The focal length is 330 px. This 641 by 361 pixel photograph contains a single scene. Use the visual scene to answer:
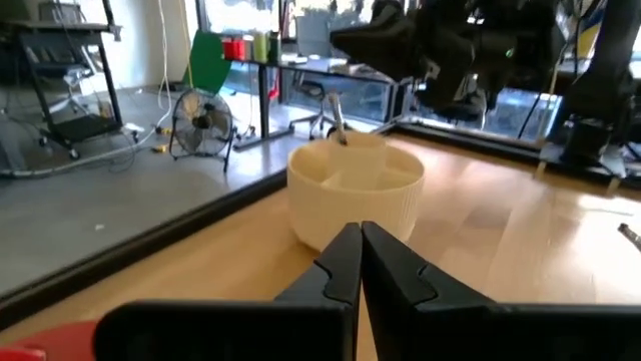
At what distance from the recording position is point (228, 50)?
266.0 centimetres

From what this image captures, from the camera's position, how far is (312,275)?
0.228 ft

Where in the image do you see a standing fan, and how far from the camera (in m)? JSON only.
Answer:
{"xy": [203, 134], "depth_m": 2.632}

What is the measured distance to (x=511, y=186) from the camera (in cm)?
53.5

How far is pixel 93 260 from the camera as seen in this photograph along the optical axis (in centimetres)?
30.6

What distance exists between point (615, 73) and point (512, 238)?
1.182ft

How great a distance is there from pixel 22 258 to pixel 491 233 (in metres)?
1.987

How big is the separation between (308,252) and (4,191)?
267.3cm

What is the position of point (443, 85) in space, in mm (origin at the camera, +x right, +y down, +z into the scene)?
(115, -94, 312)

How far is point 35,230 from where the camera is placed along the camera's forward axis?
171.1 centimetres

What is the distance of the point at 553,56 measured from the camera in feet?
1.243

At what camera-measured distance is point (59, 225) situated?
5.768 ft

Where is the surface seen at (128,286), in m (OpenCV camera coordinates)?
(-0.182, 0.096, 0.300)

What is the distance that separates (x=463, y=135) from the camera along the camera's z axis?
0.721 meters

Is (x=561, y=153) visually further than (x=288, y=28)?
No

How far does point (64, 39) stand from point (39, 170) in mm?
1112

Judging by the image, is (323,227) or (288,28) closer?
(323,227)

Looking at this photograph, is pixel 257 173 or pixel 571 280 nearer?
pixel 571 280
